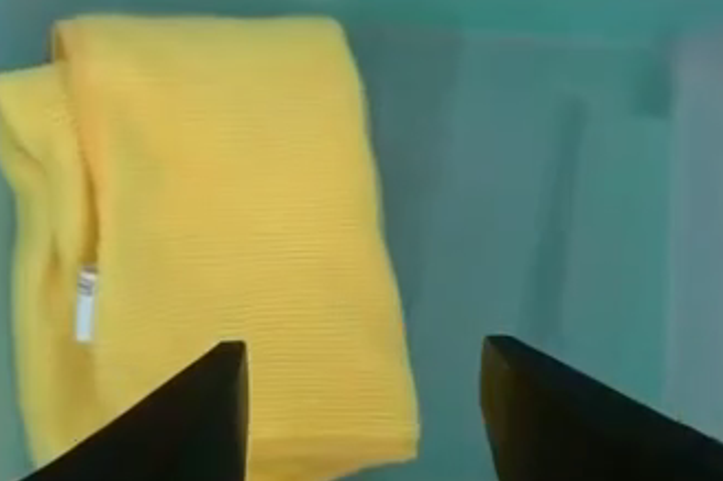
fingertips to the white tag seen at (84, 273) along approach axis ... 81 mm
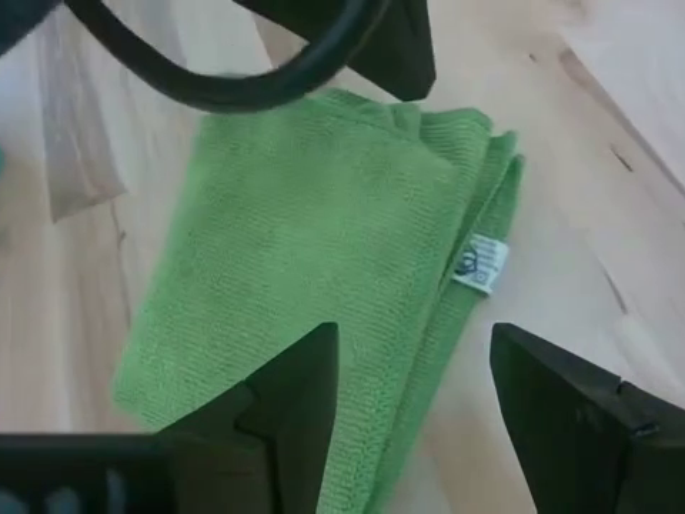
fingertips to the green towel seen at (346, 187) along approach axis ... 72 mm
